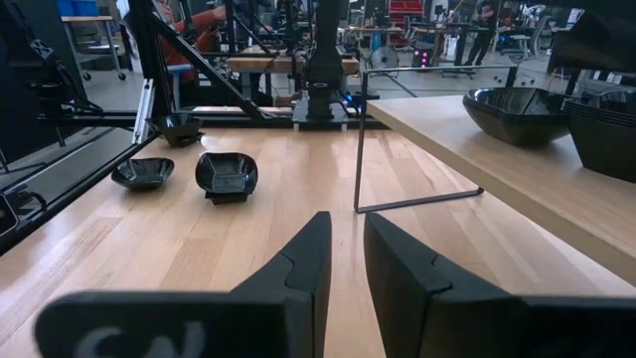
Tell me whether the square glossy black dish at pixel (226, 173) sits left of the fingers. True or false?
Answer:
true
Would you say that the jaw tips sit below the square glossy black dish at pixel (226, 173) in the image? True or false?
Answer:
true
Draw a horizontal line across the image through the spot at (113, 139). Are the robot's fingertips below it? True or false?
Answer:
true
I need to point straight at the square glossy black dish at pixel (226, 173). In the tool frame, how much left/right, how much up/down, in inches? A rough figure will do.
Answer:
left 6 inches / down 5 inches
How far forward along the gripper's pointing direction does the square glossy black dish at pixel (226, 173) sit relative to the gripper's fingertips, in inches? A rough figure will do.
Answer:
15 inches
